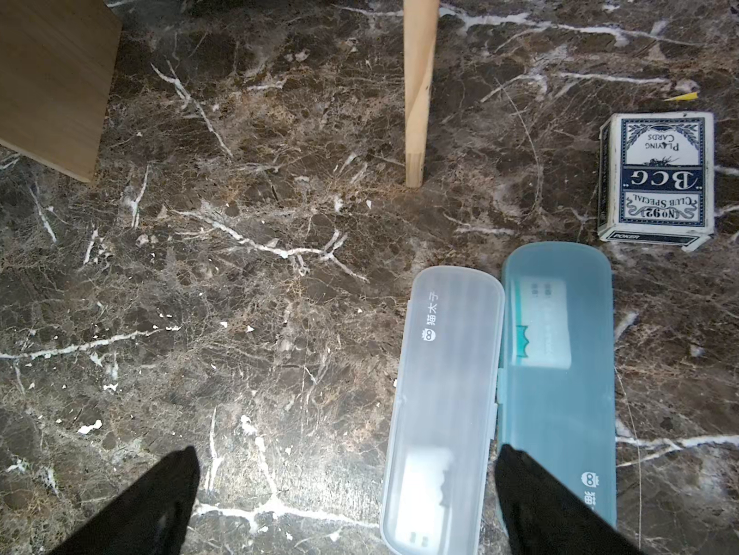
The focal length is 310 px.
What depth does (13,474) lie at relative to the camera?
304mm

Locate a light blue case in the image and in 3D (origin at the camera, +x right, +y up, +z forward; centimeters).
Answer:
[560, 355], at (14.5, -5.6, 25.1)

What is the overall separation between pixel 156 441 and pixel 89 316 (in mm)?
156

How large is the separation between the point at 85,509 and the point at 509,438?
1.366 ft

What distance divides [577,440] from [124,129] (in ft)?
1.772

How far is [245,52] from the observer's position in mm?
349

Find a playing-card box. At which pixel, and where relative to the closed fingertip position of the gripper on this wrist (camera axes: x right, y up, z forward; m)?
(657, 181), offset (0.225, 0.121, 0.166)

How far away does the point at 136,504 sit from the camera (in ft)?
0.211

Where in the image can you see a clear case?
(445, 399)

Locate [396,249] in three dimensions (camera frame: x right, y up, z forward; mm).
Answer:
(24, 24, 295)

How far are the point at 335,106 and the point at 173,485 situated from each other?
330mm

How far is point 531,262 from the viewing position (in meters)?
0.263

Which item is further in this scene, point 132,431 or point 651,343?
point 132,431

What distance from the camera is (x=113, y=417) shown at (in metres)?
0.301

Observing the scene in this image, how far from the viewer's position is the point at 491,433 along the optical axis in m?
0.250

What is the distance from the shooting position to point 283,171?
12.63 inches

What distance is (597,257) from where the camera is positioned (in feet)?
0.848

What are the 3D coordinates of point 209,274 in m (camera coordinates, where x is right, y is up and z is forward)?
(-0.169, 0.003, 0.313)

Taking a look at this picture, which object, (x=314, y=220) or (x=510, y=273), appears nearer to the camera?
(x=510, y=273)

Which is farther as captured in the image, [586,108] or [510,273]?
[586,108]
